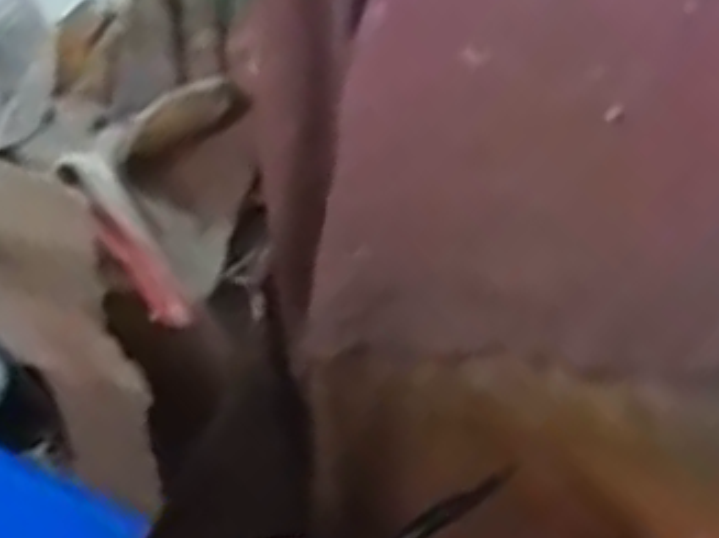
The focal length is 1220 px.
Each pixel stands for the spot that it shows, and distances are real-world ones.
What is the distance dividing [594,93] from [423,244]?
0.09 metres

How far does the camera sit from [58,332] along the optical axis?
579 mm

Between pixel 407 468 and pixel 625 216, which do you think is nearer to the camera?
pixel 625 216

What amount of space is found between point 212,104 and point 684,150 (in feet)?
0.80

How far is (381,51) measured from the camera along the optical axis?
49.3 centimetres

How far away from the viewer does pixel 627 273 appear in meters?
0.46

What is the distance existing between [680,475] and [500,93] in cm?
16.6

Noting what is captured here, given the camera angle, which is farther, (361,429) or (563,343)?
(361,429)

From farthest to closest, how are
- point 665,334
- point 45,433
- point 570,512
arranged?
point 45,433, point 570,512, point 665,334

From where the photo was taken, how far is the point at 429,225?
1.591ft

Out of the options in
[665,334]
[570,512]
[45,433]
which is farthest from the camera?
[45,433]

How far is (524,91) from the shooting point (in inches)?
18.60

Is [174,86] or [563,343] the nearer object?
[563,343]

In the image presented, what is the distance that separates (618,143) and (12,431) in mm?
464

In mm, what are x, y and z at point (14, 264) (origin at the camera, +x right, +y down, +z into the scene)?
(-161, -2, 566)

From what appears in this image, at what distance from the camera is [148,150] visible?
0.59 meters

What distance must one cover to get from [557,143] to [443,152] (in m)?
0.05

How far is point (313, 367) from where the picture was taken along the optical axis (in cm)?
54.7

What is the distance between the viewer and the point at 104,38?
64.5 centimetres

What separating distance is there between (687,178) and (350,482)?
0.765 ft

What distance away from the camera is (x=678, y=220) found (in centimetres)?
45.0

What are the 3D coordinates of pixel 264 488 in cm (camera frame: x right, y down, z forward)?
(-4.9, 11.4, 62.7)

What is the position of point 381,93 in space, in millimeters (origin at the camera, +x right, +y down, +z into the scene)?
(9, -71, 493)
